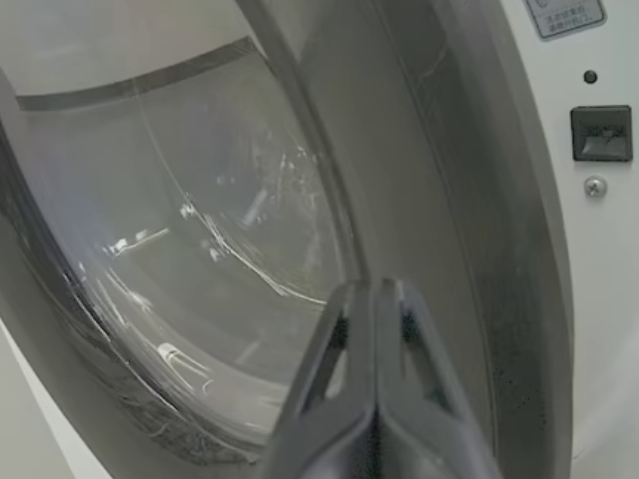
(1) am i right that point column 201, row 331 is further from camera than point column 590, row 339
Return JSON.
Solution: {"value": true}
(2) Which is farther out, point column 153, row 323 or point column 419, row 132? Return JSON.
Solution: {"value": "point column 153, row 323"}
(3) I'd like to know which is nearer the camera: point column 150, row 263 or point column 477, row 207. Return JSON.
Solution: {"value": "point column 477, row 207"}
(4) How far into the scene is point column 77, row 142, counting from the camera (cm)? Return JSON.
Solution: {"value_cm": 44.5}
